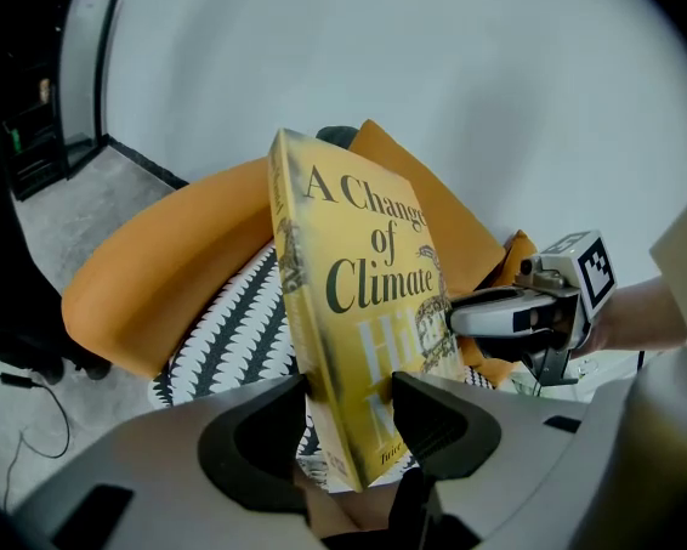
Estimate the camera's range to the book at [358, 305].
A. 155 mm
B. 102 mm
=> B
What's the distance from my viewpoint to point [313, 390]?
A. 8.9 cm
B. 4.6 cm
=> A
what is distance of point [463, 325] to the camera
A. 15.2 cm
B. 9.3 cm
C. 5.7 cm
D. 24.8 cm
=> A
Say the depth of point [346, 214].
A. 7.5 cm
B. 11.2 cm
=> B
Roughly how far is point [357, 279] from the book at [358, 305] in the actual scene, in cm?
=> 1.5 cm
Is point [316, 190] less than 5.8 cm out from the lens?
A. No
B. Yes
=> A
